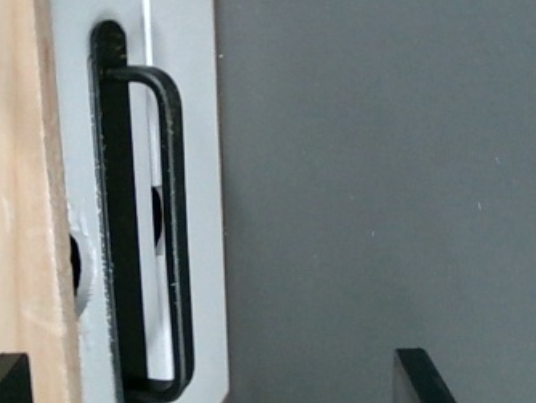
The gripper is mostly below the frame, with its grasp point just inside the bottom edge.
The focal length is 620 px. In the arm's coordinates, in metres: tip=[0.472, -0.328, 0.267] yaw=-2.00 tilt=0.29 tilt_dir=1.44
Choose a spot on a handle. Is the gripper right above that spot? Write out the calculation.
Handle: pixel (174, 230)
Spot straight below the gripper: (348, 178)
Error right in the image ~ -0.059 m
Error up in the image ~ 0.008 m, after correcting for the viewing angle (in raw pixels, the point is below the landing spot)
Image right, in the arm's axes = (cos(yaw), sin(yaw)) = (cos(-2.00), sin(-2.00)) = (-0.416, -0.909)
Image up, in the arm's axes = (-sin(yaw), cos(yaw)) = (0.909, -0.416)
Move = error right * image right + error up * image up = -0.059 * (-0.416, -0.909) + 0.008 * (0.909, -0.416) = (0.032, 0.050) m
New position = tip + move = (0.472, -0.328) + (0.032, 0.050) = (0.504, -0.278) m
Distance to move = sqrt(0.032**2 + 0.050**2) = 0.059 m
Lined up (within 0.02 m)? 0.059 >= 0.02, so no
